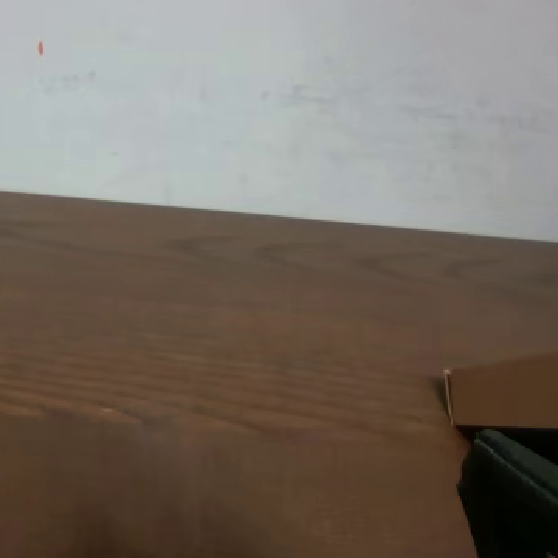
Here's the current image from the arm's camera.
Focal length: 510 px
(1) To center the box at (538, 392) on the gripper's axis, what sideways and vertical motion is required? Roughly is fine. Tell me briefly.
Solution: Shift 7 inches to the right and 4 inches down.
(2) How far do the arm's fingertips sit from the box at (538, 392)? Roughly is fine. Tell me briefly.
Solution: approx 10 inches
